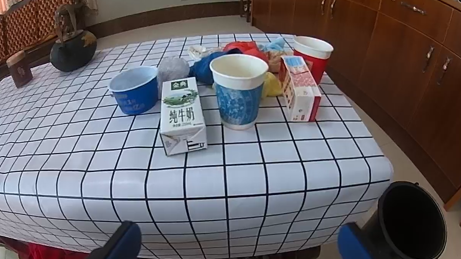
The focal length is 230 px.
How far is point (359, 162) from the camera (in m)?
0.274
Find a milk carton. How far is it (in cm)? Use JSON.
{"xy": [183, 117], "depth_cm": 27.2}
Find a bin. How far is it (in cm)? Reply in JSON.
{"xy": [413, 224], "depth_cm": 54.3}
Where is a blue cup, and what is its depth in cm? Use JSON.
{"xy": [238, 90], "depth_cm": 26.3}
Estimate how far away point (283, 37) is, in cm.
60.5
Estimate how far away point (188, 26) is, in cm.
221.1
